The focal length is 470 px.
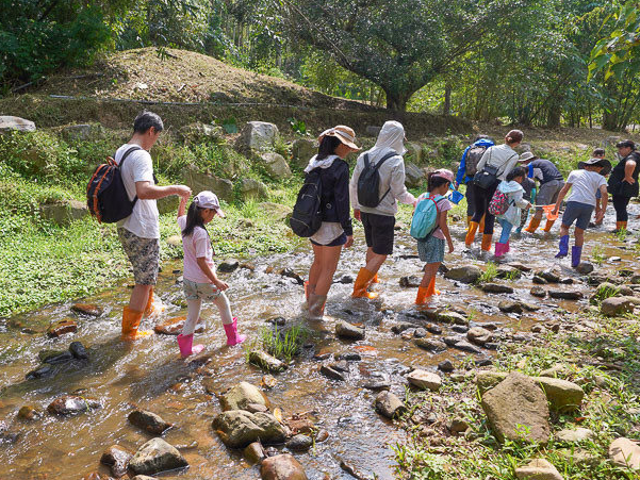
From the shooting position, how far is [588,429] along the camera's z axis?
138 inches

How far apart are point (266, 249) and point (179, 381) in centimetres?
463

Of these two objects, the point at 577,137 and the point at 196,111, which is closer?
the point at 196,111

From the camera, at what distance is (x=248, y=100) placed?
15501 mm

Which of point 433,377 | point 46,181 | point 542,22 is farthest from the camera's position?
point 542,22

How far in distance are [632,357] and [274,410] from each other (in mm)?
3257

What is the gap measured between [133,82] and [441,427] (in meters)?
13.2

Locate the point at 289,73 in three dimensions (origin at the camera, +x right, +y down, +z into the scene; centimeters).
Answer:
(-238, -1166, 3366)

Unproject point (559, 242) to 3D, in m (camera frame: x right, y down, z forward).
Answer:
(4.41, 0.07, 9.61)

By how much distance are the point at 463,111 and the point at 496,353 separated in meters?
23.2

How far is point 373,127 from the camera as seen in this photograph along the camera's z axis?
17.5 m

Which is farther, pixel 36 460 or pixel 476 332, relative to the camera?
pixel 476 332

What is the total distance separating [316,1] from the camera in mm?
16503

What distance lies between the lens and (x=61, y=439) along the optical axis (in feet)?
10.5

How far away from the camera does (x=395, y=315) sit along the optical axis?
597 cm

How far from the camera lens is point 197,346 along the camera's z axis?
4.68 m

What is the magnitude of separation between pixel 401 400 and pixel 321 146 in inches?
109

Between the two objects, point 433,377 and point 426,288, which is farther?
point 426,288

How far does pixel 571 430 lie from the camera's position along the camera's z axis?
3.47 meters

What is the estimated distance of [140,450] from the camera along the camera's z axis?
302 cm

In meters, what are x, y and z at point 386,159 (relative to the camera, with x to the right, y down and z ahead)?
(0.73, -0.94, 5.72)

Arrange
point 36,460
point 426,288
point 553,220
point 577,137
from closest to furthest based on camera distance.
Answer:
point 36,460 < point 426,288 < point 553,220 < point 577,137

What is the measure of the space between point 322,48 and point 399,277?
40.2 ft
